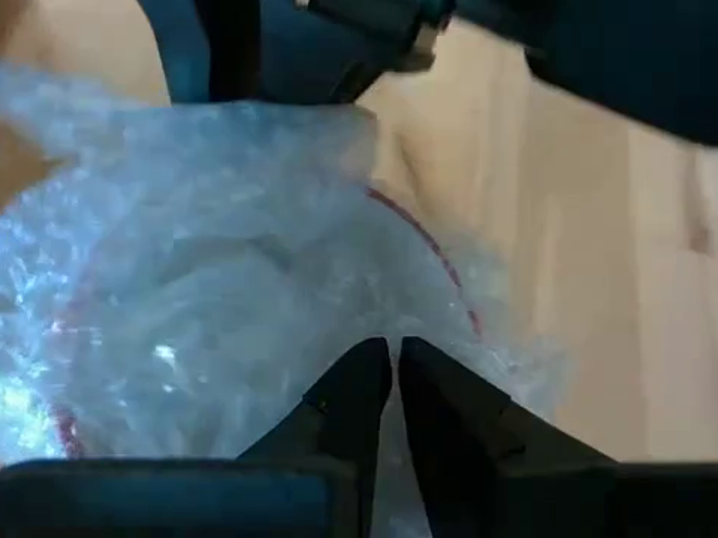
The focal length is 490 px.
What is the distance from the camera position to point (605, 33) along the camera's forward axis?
0.098 m

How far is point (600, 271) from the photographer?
0.239 meters

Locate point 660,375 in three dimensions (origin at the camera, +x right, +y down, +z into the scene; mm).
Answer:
(137, 49, 223)

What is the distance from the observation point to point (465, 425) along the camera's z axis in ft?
0.219

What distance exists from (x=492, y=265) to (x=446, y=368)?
0.151m

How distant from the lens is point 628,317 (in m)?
0.232

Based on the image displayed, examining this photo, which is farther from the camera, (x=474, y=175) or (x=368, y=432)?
(x=474, y=175)

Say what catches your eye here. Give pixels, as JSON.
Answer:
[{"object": "bubble wrap", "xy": [364, 323]}]

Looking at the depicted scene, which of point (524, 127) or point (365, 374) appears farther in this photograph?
point (524, 127)

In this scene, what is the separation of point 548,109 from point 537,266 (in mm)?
101

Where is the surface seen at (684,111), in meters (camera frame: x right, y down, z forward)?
(0.066, -0.032, 0.099)

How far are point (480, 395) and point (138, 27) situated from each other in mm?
259

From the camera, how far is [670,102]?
0.326 feet

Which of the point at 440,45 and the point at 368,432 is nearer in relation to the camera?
the point at 368,432

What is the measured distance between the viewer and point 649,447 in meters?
0.208

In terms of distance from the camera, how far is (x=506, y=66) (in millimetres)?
285

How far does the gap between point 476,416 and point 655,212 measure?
0.243m

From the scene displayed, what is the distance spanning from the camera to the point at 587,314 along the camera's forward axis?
228 mm
